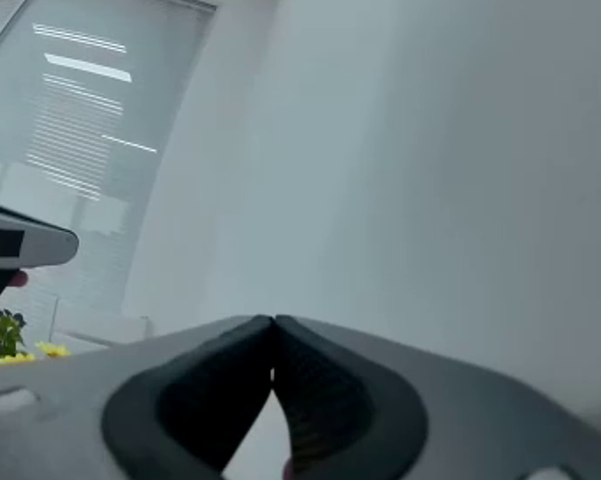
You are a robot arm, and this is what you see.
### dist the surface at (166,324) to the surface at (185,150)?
26.4 in

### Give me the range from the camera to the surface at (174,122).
36.6 in

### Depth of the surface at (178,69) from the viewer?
37.1 in

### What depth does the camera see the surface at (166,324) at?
35.8 in

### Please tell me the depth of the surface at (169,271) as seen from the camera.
36.1 in

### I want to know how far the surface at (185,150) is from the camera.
37.1 in

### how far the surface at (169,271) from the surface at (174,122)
23.5 in

